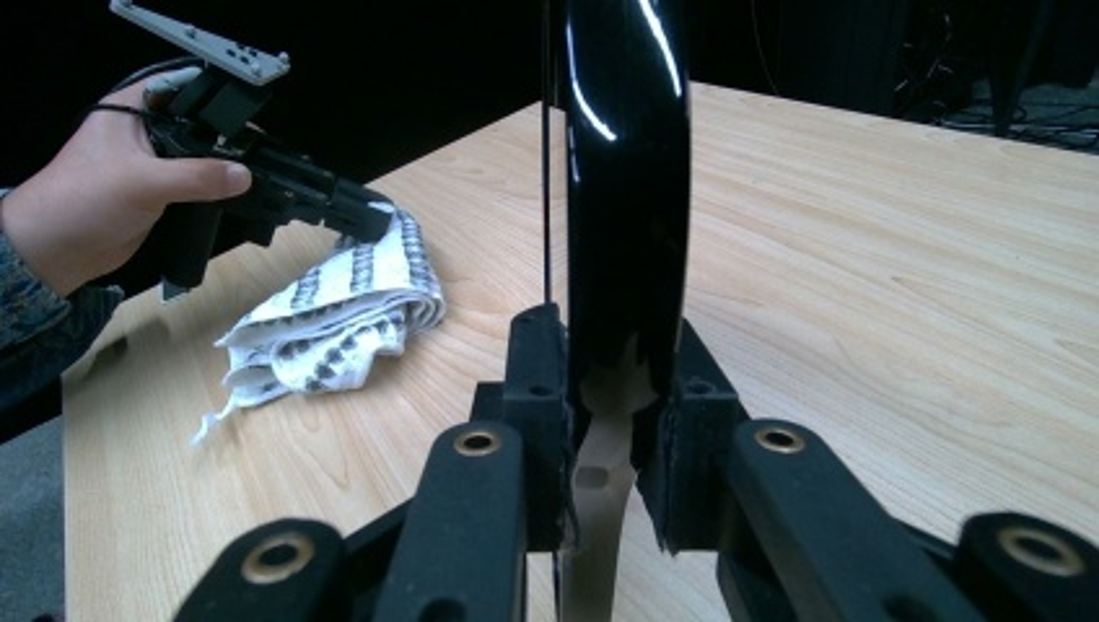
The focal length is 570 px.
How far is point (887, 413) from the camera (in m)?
0.246
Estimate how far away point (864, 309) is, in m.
0.295
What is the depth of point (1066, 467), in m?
0.213
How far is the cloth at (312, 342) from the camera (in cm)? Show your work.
True size ≈ 17.3 cm
Edge pixels: (192, 440), (426, 251)
Size in the image = √((426 - 192)² + (440 - 251)²) = 301 px
Depth = focal length × true size / size in the image = 570 × 17.3 / 301 = 32.8 cm
